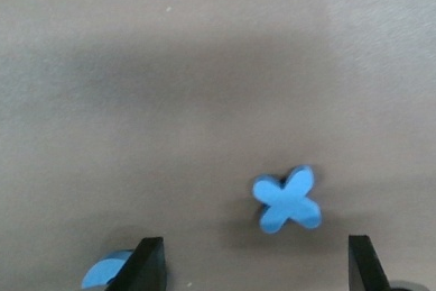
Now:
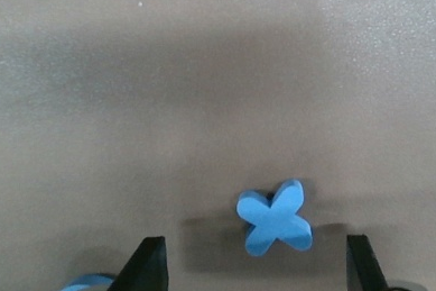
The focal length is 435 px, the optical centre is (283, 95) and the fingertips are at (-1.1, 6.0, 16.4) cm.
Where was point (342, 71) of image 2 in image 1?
[347, 68]
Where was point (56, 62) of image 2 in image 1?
[93, 60]
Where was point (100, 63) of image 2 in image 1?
[132, 61]
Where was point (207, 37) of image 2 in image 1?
[228, 38]
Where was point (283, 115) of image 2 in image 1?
[293, 108]
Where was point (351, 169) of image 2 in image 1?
[355, 156]
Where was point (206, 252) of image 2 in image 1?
[225, 229]
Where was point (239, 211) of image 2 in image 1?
[255, 193]
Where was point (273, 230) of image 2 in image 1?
[285, 210]
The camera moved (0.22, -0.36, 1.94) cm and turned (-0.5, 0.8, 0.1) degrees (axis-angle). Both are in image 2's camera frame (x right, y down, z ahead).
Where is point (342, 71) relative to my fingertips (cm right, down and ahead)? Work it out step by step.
Match in image 1: (347, 68)
Lens distortion: small
Without the rotation = (347, 68) rotated by (0.5, -0.8, -0.1) degrees = (341, 64)
Parallax in y = 64 - 71 = -7 px, too small to triangulate
Depth by eye: about 15.6 cm
Right of the camera = (x - centre x) * depth / focal length = (342 - 283) * 15.6 / 435 = 2.1 cm
Down from the camera = (y - centre y) * depth / focal length = (71 - 95) * 15.6 / 435 = -0.9 cm
Offset = (right, down, depth) - fingertips = (2.1, -0.9, 15.6) - (-1.1, 6.0, 16.4) = (3.2, -6.9, -0.8) cm
If I closed now, would that point be between the fingertips? no
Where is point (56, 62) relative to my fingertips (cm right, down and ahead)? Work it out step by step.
Match in image 1: (93, 60)
Lens distortion: small
Without the rotation = (93, 60) rotated by (0.5, -0.8, -0.1) degrees = (86, 56)
Parallax in x = 86 - 56 = 30 px
Pixels from centre = 86 - 283 = -197 px
Depth = (focal length * move right - pixels from centre * move ahead) / parallax = (435 * 0.22 - (-197) * 1.94) / 30 = (95.7 - (-382.18)) / 30 = 477.88 / 30 = 15.9 cm
Right of the camera = (x - centre x) * depth / focal length = (56 - 283) * 15.9 / 435 = -8.3 cm
Down from the camera = (y - centre y) * depth / focal length = (62 - 95) * 15.9 / 435 = -1.2 cm
Offset = (right, down, depth) - fingertips = (-8.3, -1.2, 15.9) - (-1.1, 6.0, 16.4) = (-7.2, -7.2, -0.5) cm
If I closed now, would that point be between the fingertips? no
